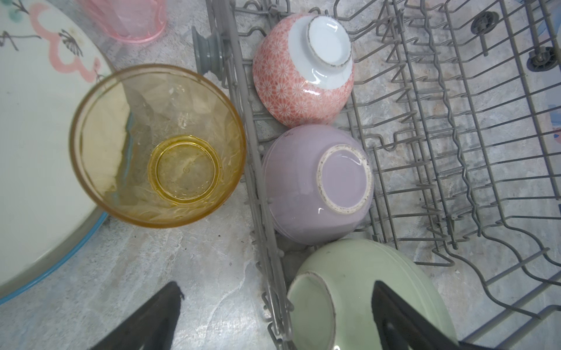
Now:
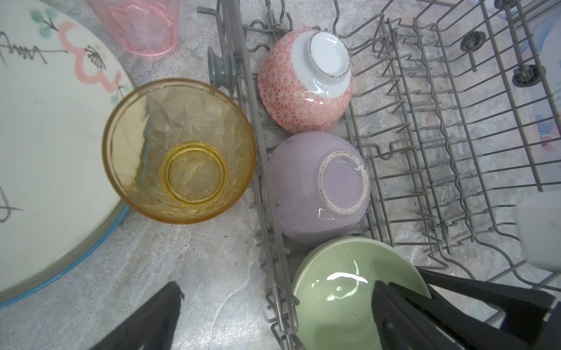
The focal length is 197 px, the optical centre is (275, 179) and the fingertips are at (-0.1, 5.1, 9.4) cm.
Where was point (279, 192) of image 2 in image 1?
[274, 188]
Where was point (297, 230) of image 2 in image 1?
[294, 230]
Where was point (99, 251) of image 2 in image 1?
[84, 252]
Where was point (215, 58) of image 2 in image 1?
[199, 39]
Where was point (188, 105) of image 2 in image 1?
[173, 95]
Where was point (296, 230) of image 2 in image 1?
[293, 230]
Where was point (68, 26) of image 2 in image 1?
[40, 8]
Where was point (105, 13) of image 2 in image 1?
out of view
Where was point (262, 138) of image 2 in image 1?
[253, 130]
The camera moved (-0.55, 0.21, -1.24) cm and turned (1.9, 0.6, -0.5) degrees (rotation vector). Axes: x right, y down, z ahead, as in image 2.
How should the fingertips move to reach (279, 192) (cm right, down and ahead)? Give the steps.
In image 1: (274, 188)
Lens distortion: small
With the camera's turn undone = (274, 188) rotated by (-1.9, -0.6, 0.5) degrees = (272, 195)
Parallax in x = 272 − 279 = -7 px, too small to triangulate
Depth ≈ 17.6 cm
Right of the camera ≈ 0.3 cm
Down from the camera ≈ 1.0 cm
From the fingertips = (right, down, depth) − fingertips = (0.3, 1.0, 17.6) − (-0.1, 5.1, 9.4) = (0.4, -4.1, 8.2) cm
If I closed now, would that point be between the fingertips? no
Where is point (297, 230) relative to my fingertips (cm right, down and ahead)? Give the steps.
In image 1: (294, 230)
Lens distortion: small
With the camera's turn undone = (294, 230) rotated by (-1.9, -0.6, 0.5) degrees = (292, 237)
Parallax in y = 237 − 230 = 7 px, too small to triangulate
Depth ≈ 18.0 cm
Right of the camera ≈ 2.0 cm
Down from the camera ≈ 4.4 cm
From the fingertips = (right, down, depth) − fingertips = (2.0, 4.4, 18.0) − (-0.1, 5.1, 9.4) = (2.1, -0.7, 8.6) cm
If I closed now, would that point be between the fingertips? no
